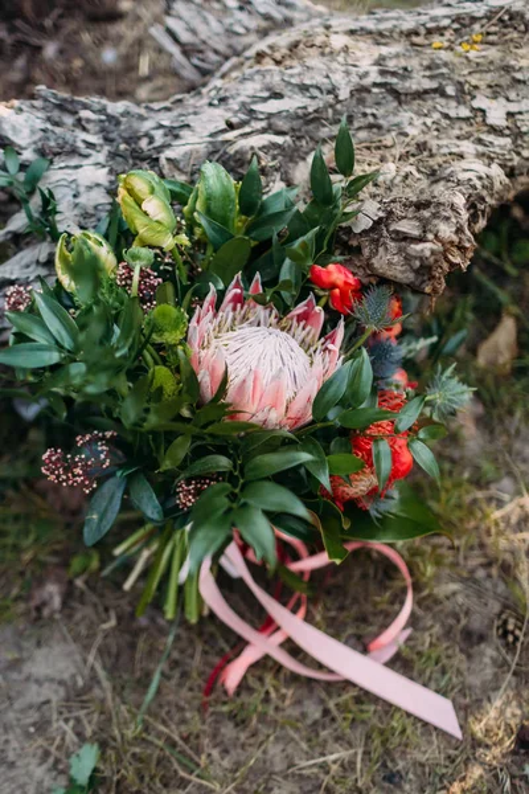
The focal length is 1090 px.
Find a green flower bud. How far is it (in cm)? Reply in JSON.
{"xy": [147, 208], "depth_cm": 83.9}
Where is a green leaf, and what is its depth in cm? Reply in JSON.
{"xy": [394, 520], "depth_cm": 94.2}
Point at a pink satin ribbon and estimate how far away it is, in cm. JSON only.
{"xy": [324, 643], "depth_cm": 101.4}
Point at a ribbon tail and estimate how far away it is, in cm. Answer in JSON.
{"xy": [351, 661], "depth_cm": 101.0}
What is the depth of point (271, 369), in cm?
82.4
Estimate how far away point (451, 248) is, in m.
0.872
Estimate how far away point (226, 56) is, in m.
1.112
